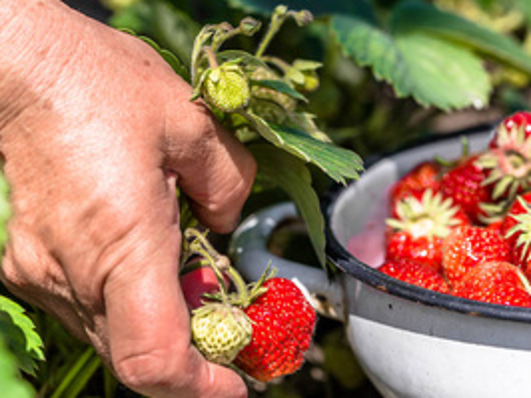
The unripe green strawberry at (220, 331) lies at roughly 16.3 in from the camera.
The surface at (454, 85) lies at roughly 22.2 in from the camera.
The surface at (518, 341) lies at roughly 16.3 in from the camera.
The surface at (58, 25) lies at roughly 16.3 in from the camera.
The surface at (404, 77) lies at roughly 21.7 in from the camera.
